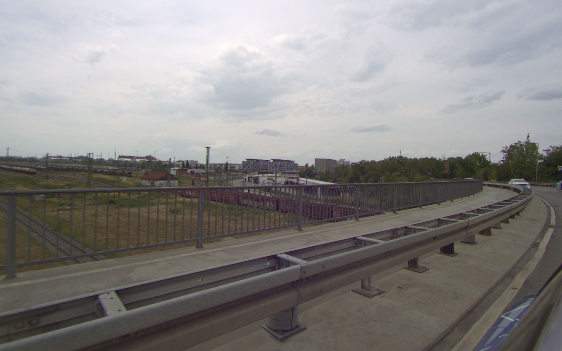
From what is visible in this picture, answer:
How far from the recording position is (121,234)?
39496mm

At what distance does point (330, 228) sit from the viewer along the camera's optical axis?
48.6 m

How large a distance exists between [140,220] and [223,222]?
14119 mm

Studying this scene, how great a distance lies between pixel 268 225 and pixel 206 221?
1102 centimetres

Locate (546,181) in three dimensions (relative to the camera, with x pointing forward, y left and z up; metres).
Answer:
(57.02, -52.79, -1.73)

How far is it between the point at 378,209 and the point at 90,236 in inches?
1624

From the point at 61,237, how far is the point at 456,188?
45335 mm

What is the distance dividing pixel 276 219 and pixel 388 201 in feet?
152

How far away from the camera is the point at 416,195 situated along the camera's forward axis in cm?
1086

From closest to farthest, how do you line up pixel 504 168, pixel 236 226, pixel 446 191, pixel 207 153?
pixel 446 191, pixel 236 226, pixel 207 153, pixel 504 168

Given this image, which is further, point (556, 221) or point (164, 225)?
point (164, 225)

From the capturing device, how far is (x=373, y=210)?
28.1ft

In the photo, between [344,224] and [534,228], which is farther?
[344,224]

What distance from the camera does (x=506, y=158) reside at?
239 feet

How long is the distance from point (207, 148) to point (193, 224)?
82.1ft

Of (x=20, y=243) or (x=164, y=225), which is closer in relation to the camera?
(x=20, y=243)

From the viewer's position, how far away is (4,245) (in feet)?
107

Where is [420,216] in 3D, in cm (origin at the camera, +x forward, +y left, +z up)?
(891, -440, -132)

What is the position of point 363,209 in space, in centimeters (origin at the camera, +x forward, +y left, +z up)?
(817, -241, -102)

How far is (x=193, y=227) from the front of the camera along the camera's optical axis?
4590cm

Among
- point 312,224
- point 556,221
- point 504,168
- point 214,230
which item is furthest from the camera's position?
point 504,168

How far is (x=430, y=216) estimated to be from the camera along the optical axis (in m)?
8.97

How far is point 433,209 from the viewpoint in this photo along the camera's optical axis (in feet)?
34.9
